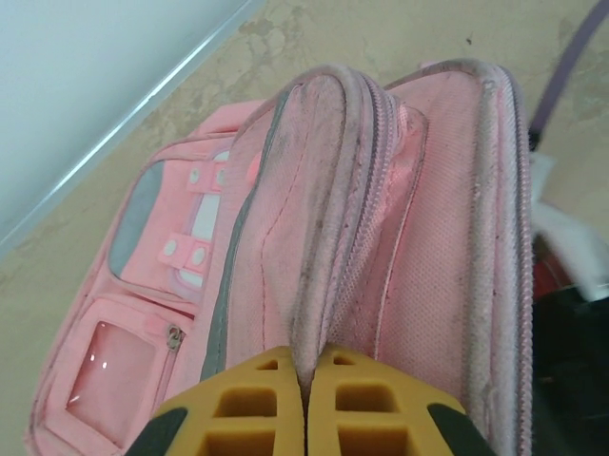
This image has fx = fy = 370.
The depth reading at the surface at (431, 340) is 8.5 cm.
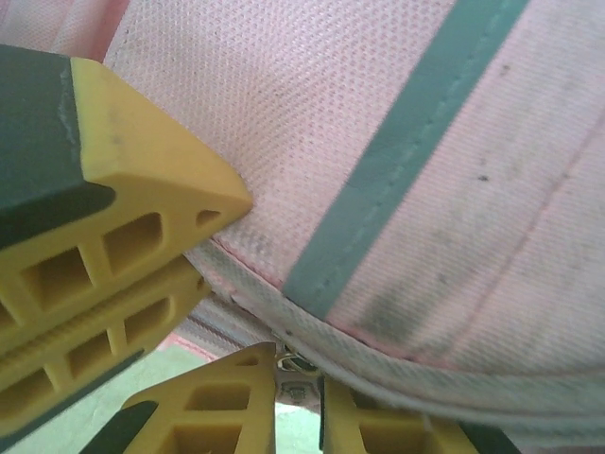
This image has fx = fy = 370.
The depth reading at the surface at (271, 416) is 6.0 cm.
